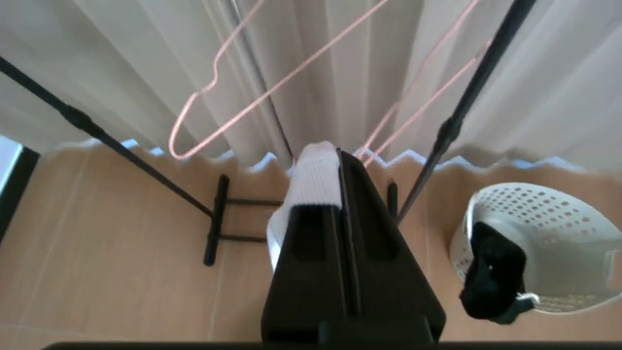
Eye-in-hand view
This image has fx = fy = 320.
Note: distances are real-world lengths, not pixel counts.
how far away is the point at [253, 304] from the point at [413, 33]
Approx. 1092 millimeters
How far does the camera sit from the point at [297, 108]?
Approx. 1010 millimeters
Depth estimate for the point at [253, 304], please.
Approx. 1245 millimeters
